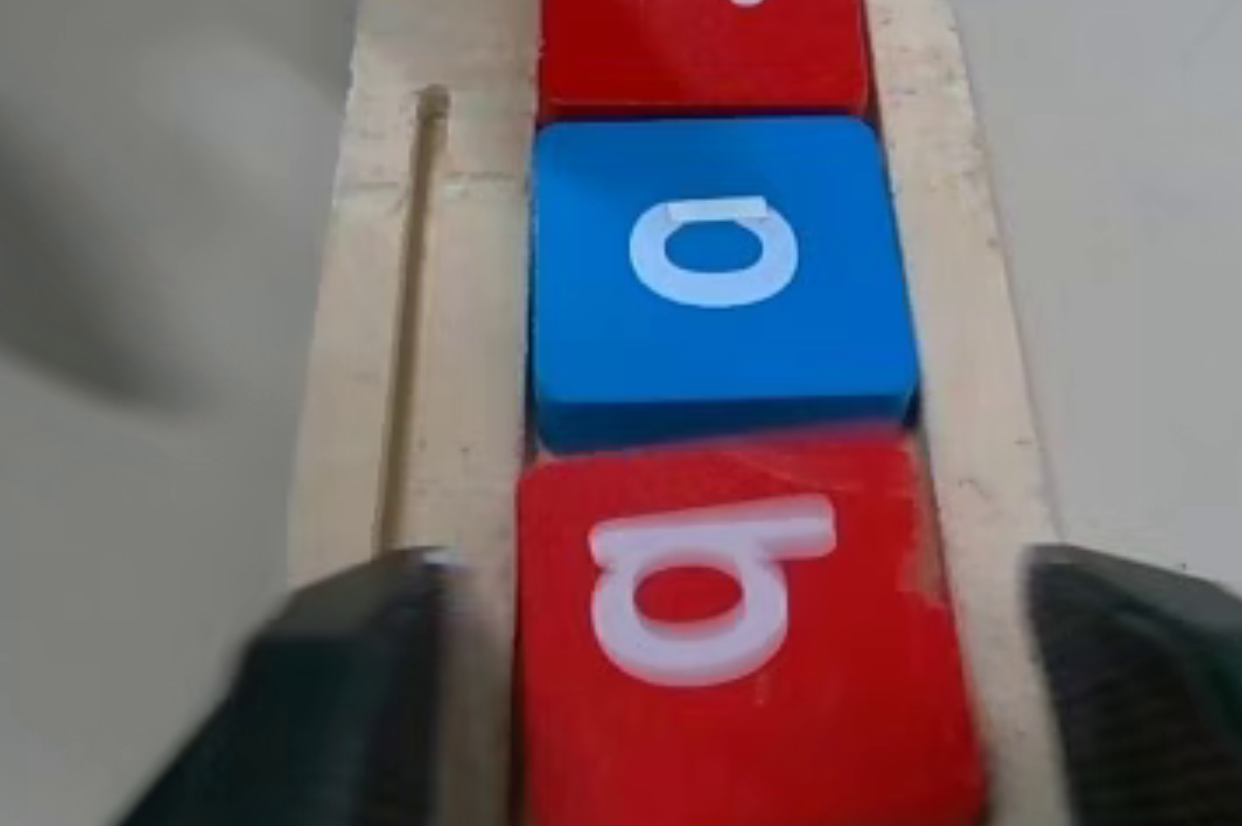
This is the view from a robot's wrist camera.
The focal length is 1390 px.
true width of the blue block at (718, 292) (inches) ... 1.2
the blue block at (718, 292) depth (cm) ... 11.4
